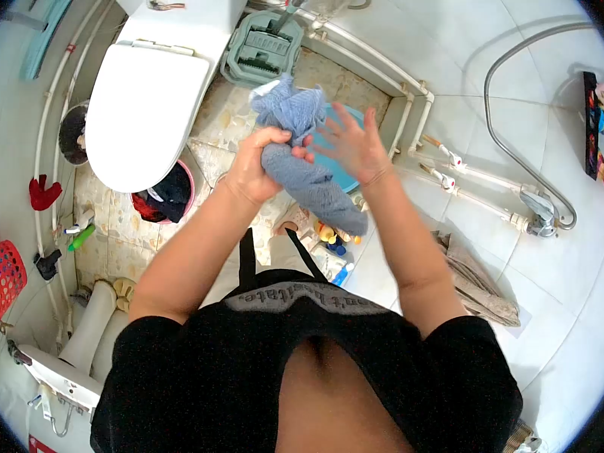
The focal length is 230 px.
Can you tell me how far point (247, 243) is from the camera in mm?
477

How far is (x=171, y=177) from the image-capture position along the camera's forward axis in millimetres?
801

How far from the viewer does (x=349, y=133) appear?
349 mm

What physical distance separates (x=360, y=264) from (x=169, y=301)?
880 mm

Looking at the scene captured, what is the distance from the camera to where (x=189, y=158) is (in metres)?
0.899

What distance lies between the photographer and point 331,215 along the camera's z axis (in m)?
0.280

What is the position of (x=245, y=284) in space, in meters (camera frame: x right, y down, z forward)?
(-0.094, 0.098, 0.375)

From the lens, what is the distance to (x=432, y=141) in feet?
1.921

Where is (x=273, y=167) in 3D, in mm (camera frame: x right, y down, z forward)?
(-31, -64, 243)

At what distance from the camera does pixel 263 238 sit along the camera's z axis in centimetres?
115.1

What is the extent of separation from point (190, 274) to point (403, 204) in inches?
11.43

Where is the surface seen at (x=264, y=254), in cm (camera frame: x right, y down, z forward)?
(-19.1, 14.2, 117.1)

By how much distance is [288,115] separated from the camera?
0.236 meters

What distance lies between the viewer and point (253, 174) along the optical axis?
0.261 m
